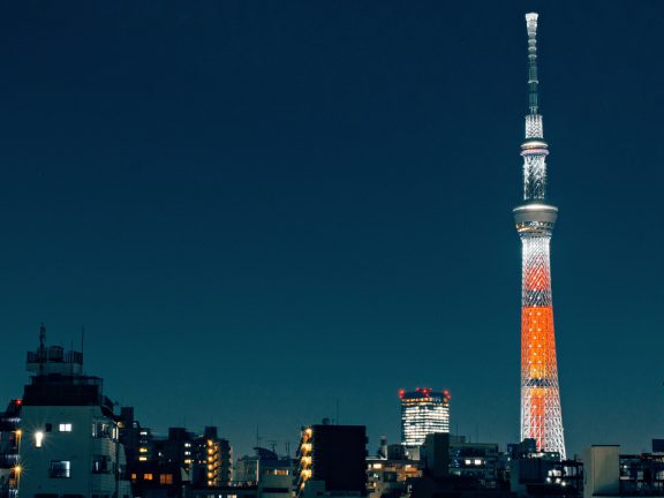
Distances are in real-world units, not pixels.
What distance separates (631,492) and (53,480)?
33.2 metres

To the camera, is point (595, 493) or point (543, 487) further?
point (543, 487)

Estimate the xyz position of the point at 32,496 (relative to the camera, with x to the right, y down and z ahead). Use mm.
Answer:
(-14027, 11594, 69289)

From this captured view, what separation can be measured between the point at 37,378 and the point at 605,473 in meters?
38.0

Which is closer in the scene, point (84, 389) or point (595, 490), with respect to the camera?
point (595, 490)

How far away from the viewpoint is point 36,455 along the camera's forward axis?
70476 mm

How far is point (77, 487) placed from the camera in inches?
2758

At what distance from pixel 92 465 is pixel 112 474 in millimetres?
2991

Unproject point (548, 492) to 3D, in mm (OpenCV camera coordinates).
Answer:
(10773, 12153, 73819)

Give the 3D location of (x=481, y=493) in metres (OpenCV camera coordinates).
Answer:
(7.76, 12.73, 76.92)

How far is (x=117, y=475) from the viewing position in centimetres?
7525

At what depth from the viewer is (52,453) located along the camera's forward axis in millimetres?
70293

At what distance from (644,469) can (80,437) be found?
30.1m

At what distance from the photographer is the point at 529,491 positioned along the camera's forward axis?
74626 mm

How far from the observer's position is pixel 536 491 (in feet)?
245

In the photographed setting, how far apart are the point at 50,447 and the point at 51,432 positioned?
715mm

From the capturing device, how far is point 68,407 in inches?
2775

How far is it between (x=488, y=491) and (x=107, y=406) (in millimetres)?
20649

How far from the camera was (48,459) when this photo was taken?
230ft

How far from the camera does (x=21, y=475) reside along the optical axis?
69.4 m
